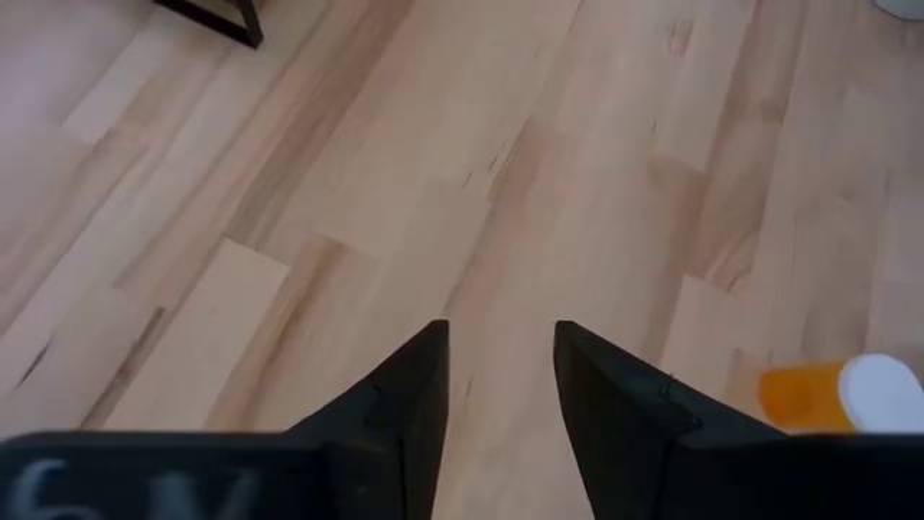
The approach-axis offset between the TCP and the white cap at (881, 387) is 11.1 cm.
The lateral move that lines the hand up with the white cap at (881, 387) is 20.9 cm to the right.
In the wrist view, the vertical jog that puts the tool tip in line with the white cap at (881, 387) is 8.9 cm down.
